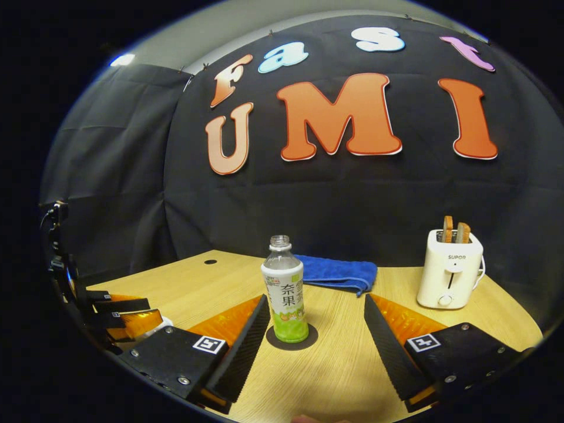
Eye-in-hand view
Tell me the distance from the camera to the white toaster located at (447,276).
[A] 69.3 centimeters
[B] 20.8 centimeters
[C] 11.4 centimeters
[D] 38.0 centimeters
B

How much distance separates the camera from the bottle located at (283,294)?
[A] 15.4 centimeters
[B] 44.8 centimeters
[C] 31.4 centimeters
[D] 22.0 centimeters
D

i need the depth for the coaster located at (312,341)
[A] 82.1 centimeters
[B] 24.5 centimeters
[C] 44.8 centimeters
[D] 150.5 centimeters
B

Compute the depth of point (198,179) in camera coordinates.
[A] 78.5 centimeters
[B] 126.9 centimeters
A

how far away is point (408,92) from the camera in this shot
[A] 30.8 centimeters
[B] 16.1 centimeters
[C] 58.8 centimeters
[D] 8.4 centimeters
A

Point (168,284) and the coaster located at (312,341): distance?
[A] 105.9 centimeters
[B] 48.5 centimeters
B

Please tell me the depth of point (354,207) as seen from the camera.
[A] 93.7 centimeters
[B] 11.7 centimeters
[C] 23.5 centimeters
[D] 46.9 centimeters
D

What's the z-distance of point (372,225) from the camera?
[A] 45.4 centimeters
[B] 324.7 centimeters
[C] 168.6 centimeters
[D] 87.5 centimeters
A

